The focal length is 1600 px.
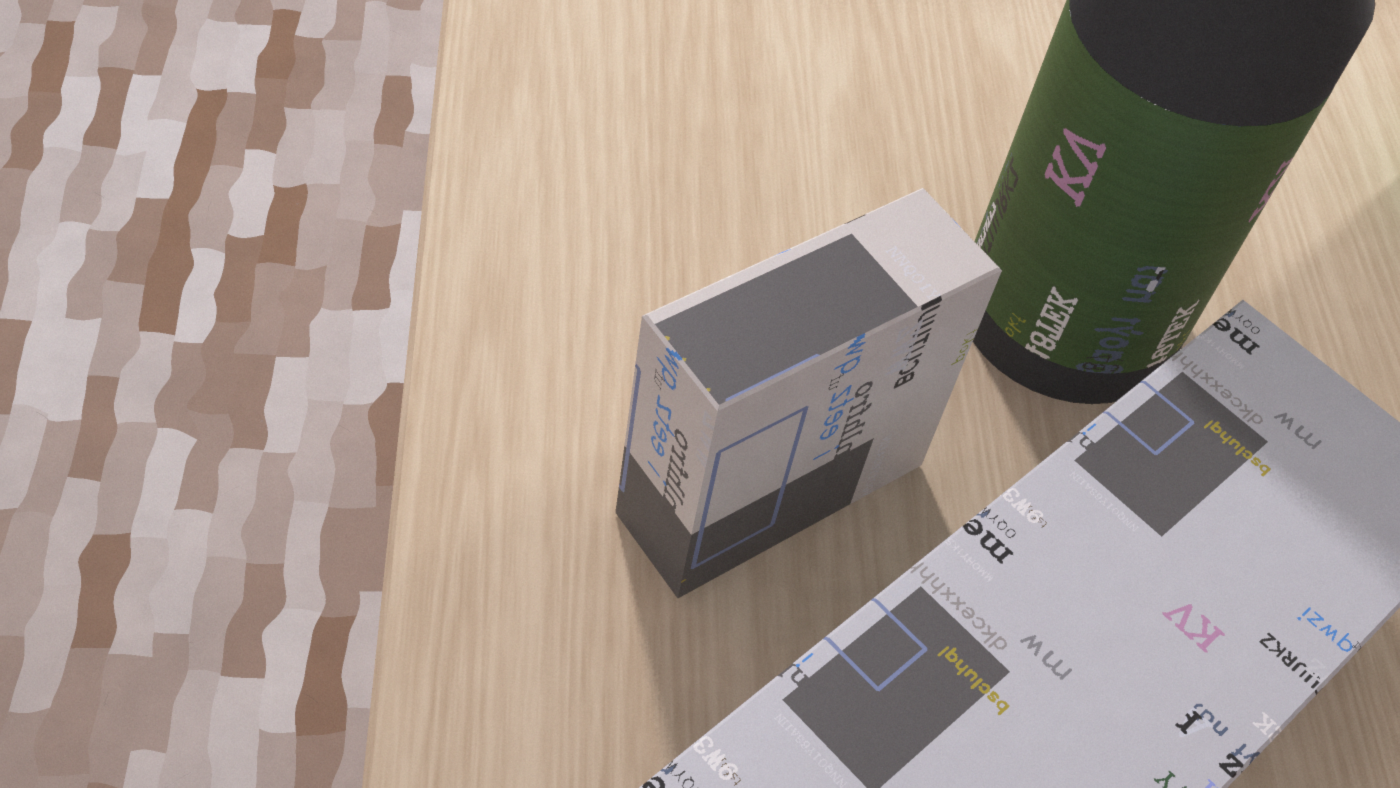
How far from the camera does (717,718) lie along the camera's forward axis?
1.277 ft

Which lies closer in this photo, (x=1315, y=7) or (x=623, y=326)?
(x=1315, y=7)

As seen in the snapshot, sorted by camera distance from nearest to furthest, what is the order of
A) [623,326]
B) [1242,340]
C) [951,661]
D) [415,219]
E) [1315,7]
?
[951,661], [1315,7], [1242,340], [623,326], [415,219]

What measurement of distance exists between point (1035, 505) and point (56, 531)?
1003 millimetres

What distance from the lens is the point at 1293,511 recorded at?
353 millimetres

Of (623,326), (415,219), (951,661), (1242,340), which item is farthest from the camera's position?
(415,219)

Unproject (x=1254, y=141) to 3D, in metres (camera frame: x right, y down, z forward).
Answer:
(0.130, -0.059, 0.375)

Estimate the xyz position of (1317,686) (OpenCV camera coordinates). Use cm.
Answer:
(12.7, 6.0, 32.7)

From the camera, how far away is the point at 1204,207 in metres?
0.39

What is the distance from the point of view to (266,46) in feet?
4.93

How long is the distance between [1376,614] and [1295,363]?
6.7 cm

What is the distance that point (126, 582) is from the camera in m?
1.16

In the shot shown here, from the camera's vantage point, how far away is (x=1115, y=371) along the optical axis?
447mm

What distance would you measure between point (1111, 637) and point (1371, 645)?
0.438ft

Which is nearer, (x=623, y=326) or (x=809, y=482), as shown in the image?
(x=809, y=482)

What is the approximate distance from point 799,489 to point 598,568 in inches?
2.20

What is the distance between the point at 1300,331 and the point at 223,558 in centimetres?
89.2

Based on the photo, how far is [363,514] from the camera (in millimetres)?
1219

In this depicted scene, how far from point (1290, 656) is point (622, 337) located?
20.3cm

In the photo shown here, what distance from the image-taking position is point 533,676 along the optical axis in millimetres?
390

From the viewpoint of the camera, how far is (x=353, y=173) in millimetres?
1421

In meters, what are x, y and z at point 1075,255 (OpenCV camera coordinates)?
(0.098, -0.036, 0.416)
